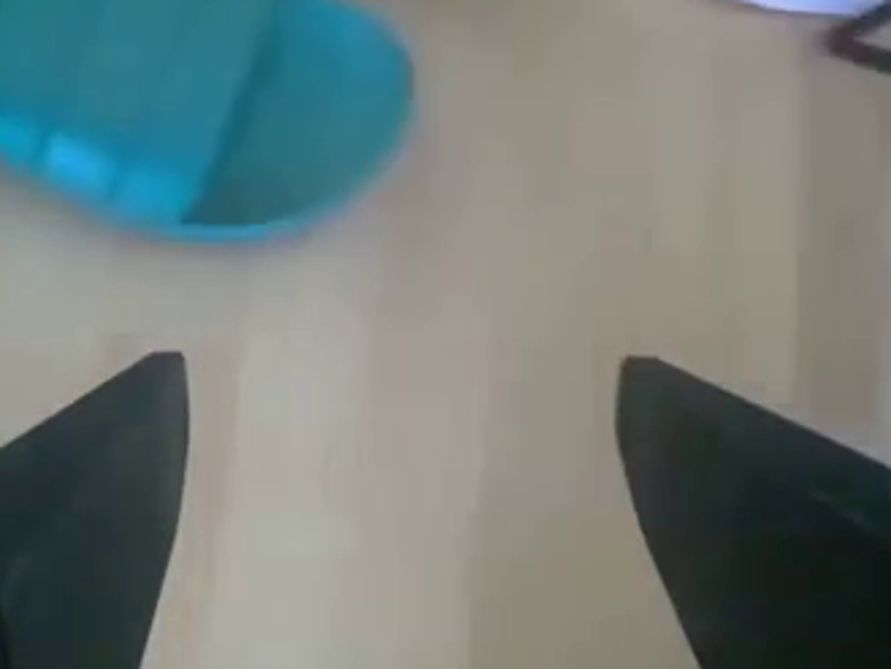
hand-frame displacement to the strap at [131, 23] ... left by 6.6 cm, then up by 3.2 cm, then forward by 15.9 cm
